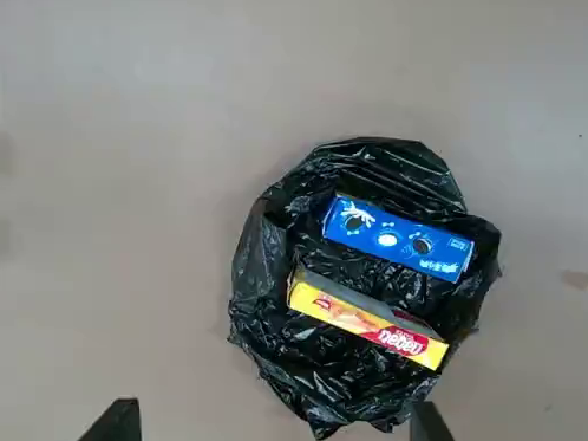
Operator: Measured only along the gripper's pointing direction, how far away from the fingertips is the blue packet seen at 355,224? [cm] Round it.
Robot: ~38 centimeters
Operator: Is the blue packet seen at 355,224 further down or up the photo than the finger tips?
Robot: up
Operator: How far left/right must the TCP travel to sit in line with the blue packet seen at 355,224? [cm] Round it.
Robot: 6 centimeters right
